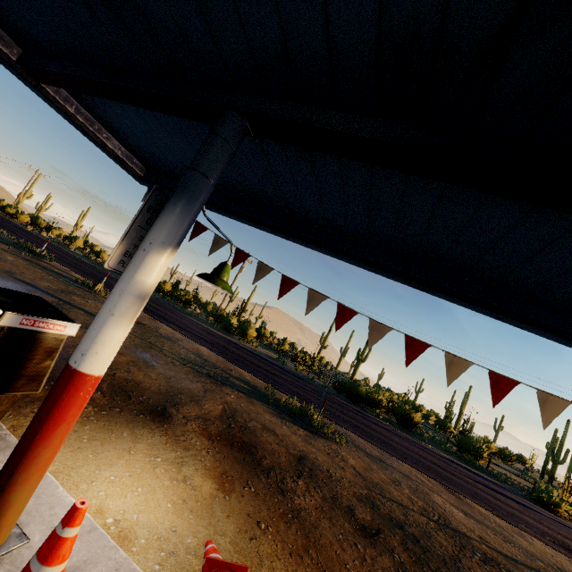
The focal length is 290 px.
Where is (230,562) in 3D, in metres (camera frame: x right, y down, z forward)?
(-0.52, 2.58, 2.66)

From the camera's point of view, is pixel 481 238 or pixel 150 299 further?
pixel 150 299

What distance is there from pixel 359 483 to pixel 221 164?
754cm

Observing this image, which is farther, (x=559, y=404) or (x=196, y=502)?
(x=196, y=502)

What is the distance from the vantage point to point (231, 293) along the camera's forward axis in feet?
11.1

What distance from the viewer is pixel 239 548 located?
3.40 metres

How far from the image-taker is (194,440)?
202 inches

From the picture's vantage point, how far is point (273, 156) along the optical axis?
3342 millimetres

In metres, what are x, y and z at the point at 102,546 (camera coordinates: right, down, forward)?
(-1.60, 2.26, 2.49)

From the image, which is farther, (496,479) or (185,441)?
(496,479)

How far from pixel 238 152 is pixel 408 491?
931 centimetres

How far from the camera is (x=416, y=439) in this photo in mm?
18609

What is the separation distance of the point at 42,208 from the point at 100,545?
286ft

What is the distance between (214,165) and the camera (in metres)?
2.52

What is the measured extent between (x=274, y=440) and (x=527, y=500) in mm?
18759

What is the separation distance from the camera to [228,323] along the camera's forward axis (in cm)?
2664

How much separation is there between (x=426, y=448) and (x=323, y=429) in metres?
10.8

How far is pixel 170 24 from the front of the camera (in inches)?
90.4

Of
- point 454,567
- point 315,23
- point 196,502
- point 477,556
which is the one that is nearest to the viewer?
point 315,23

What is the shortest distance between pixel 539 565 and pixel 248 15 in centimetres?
1208

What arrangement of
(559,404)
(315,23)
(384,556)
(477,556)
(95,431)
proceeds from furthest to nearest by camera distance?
(477,556) > (384,556) > (95,431) > (559,404) > (315,23)

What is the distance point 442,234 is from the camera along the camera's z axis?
318cm

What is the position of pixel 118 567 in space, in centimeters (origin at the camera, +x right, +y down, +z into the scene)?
(-140, 235, 239)
